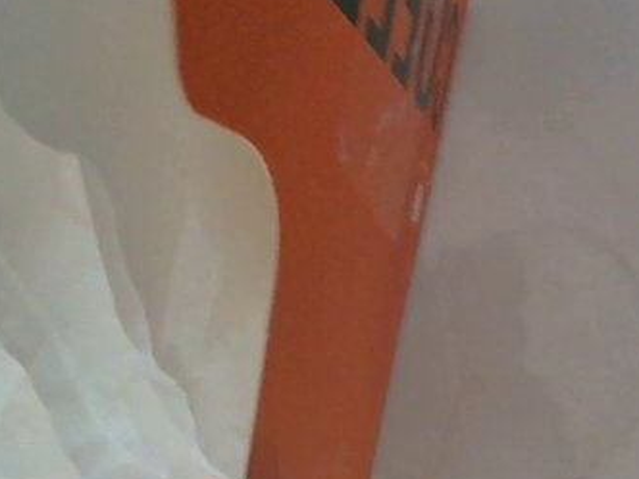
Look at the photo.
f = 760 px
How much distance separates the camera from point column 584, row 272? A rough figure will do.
0.17 m
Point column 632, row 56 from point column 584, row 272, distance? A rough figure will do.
0.05 m
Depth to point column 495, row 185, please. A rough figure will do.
0.17 m
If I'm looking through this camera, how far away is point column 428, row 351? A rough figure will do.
0.17 m
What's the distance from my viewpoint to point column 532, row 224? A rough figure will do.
0.17 m
